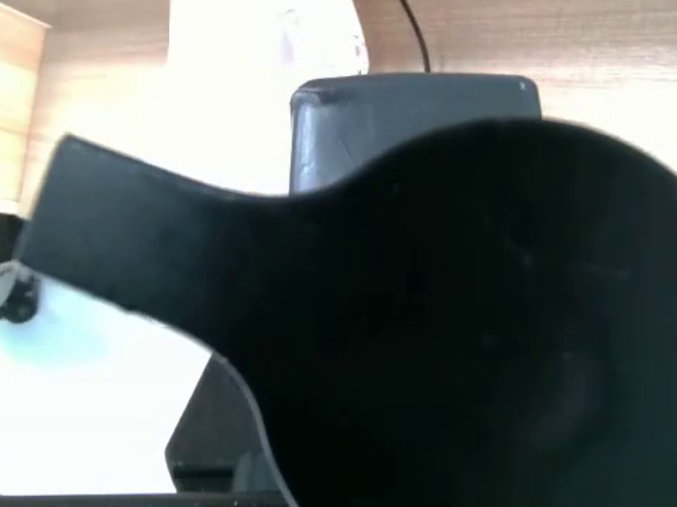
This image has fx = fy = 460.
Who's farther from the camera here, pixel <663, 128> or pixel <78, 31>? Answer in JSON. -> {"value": "pixel <78, 31>"}
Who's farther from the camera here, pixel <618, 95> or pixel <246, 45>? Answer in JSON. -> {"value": "pixel <246, 45>"}
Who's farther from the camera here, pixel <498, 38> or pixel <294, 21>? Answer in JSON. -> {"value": "pixel <294, 21>"}
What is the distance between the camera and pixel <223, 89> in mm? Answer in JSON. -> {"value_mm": 428}
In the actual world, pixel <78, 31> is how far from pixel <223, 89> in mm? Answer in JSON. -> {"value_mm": 513}
